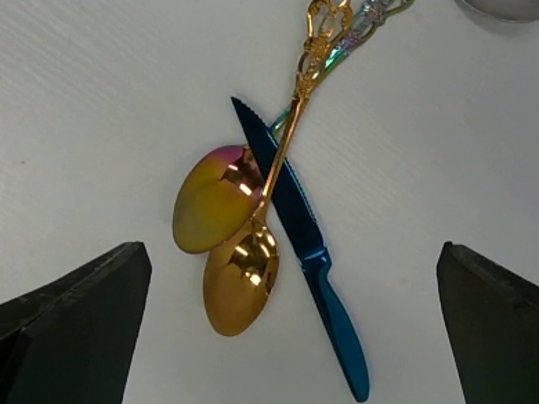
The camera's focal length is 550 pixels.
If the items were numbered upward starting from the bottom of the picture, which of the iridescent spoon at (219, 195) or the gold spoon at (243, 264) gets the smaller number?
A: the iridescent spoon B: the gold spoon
B
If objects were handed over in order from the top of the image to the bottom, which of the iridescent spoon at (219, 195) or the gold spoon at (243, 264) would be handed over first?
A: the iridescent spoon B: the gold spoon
A
